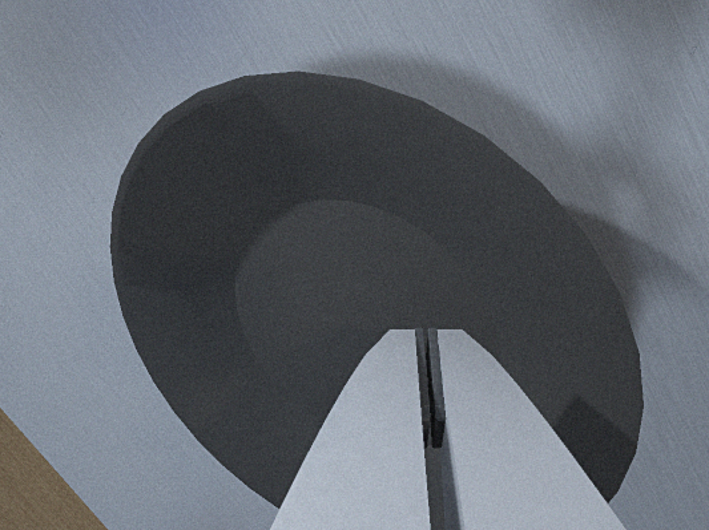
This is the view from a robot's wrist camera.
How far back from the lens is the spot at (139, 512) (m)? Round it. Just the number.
0.35

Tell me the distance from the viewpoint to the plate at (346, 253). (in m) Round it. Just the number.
0.16

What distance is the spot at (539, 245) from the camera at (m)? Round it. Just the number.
0.12

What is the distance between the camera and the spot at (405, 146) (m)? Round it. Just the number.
0.12

